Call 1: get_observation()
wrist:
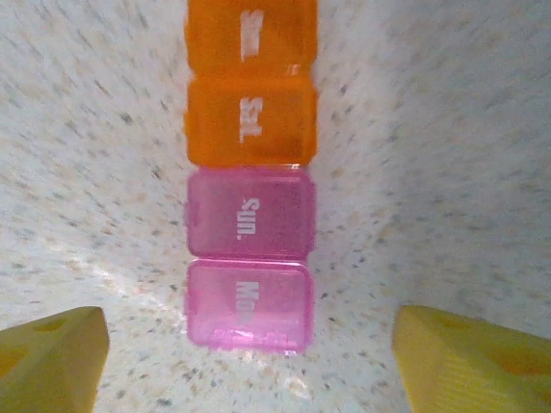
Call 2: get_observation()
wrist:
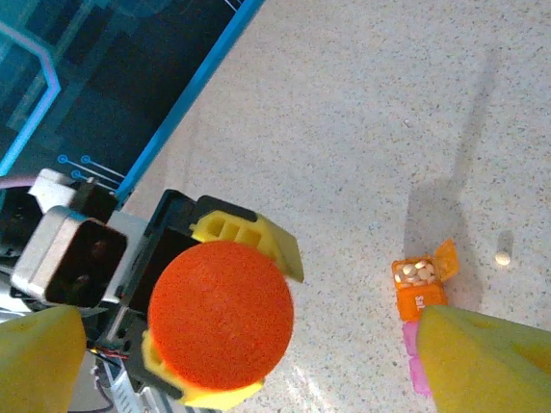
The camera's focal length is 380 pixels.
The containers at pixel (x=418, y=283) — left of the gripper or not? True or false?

False

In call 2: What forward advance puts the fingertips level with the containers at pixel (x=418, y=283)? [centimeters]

20 centimeters or so.

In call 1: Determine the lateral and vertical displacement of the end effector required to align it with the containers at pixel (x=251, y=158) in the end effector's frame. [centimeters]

Shift it 0 centimeters to the right and 3 centimeters up.

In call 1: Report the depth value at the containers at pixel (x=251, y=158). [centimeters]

That's 12 centimeters.

